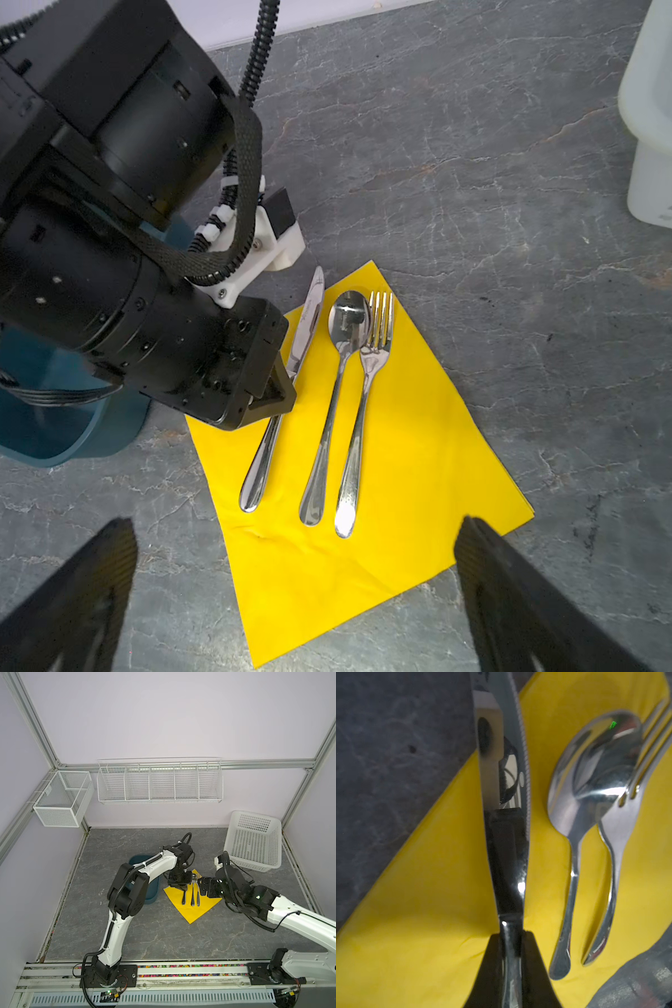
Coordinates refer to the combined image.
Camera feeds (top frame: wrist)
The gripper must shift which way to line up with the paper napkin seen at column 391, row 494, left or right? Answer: right
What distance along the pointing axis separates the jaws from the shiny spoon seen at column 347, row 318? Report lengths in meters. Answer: 0.200 meters
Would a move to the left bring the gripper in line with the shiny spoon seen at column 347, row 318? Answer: no
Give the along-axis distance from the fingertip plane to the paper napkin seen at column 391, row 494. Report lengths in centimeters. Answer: 11.7 centimeters
